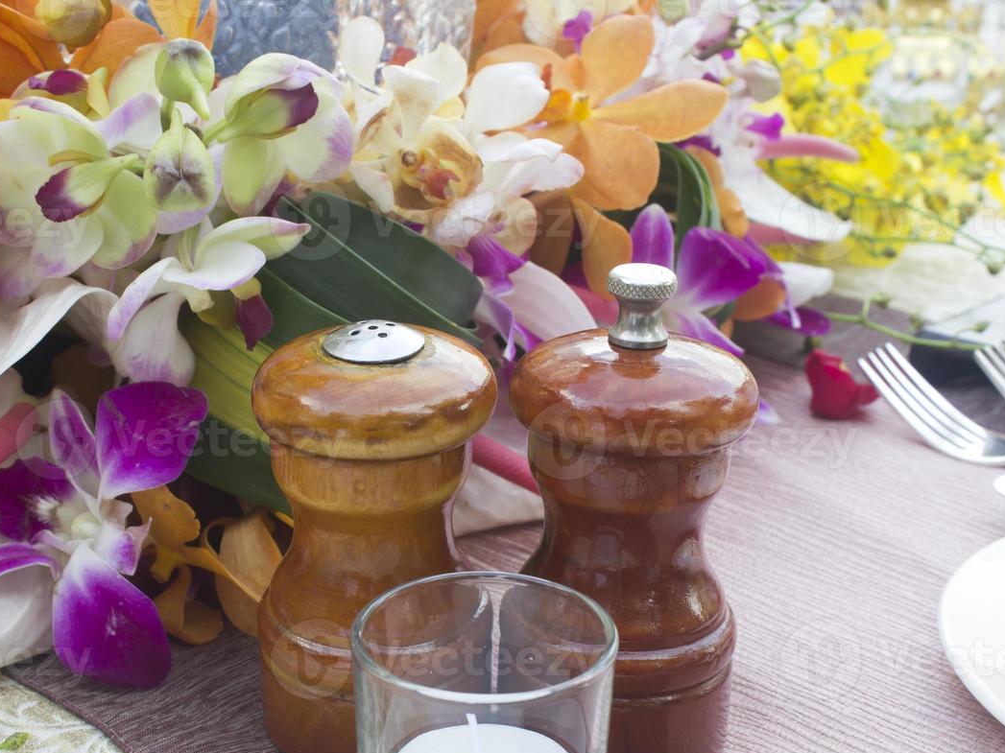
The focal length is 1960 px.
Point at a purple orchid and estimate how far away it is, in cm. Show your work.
Pixel: (95, 523)
Endpoints: (79, 672), (112, 390)
Span in the image = sqrt((112 - 79)^2 + (672 - 390)^2) = 284 px
Actual span ≈ 6.4 cm
Distance = focal length * actual span / span in the image = 1960 * 6.4 / 284 = 44.2 cm
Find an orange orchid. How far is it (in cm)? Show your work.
Pixel: (611, 116)
Endpoints: (538, 45), (659, 164)
Span in the image = sqrt((659 - 538)^2 + (164 - 45)^2) = 170 px
Actual span ≈ 4.4 cm
Distance = focal length * actual span / span in the image = 1960 * 4.4 / 170 = 50.7 cm
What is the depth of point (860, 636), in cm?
46.4
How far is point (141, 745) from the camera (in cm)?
42.7
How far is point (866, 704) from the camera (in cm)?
43.8
